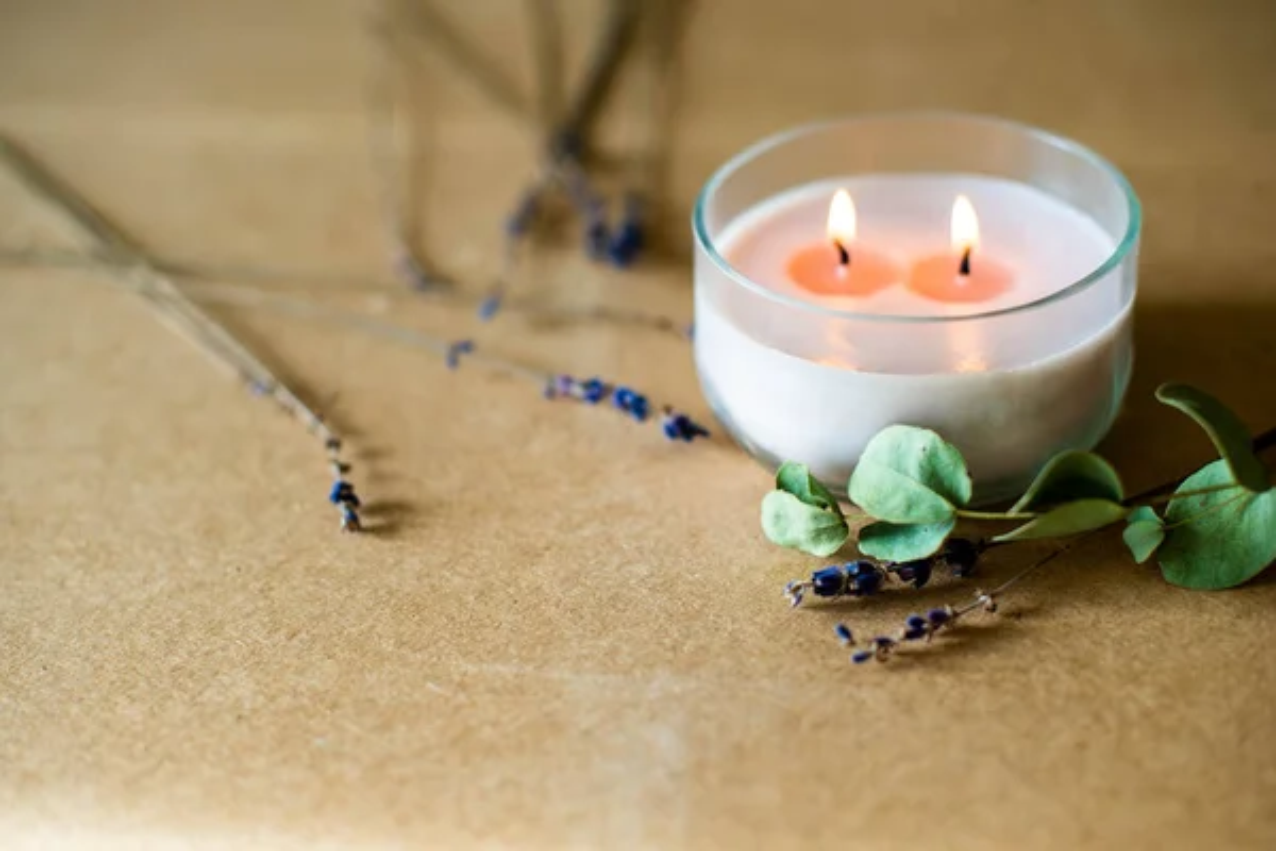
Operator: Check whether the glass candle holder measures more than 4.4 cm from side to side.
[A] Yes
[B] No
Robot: [A] Yes
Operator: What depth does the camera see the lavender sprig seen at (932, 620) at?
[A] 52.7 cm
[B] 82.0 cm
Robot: [A] 52.7 cm
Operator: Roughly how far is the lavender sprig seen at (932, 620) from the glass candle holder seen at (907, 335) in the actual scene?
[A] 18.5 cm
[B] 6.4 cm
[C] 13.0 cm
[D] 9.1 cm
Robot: [B] 6.4 cm
